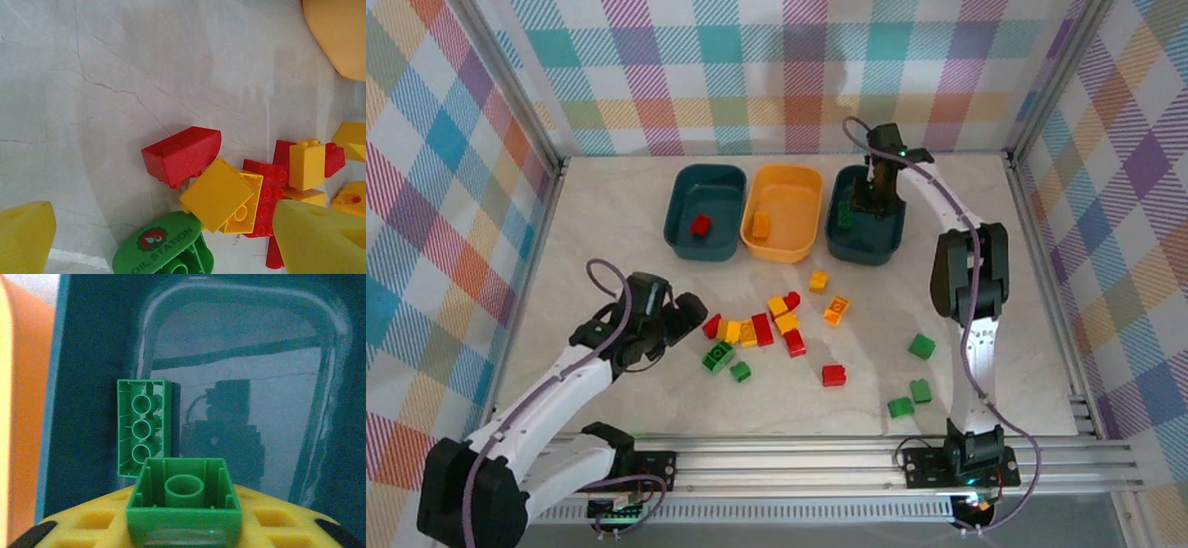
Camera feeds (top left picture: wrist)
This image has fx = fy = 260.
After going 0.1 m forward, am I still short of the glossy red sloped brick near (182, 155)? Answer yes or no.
No.
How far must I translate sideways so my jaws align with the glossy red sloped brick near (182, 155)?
Right 12 mm.
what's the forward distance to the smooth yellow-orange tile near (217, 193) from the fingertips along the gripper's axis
60 mm.
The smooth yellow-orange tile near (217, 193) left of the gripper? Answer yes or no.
No.
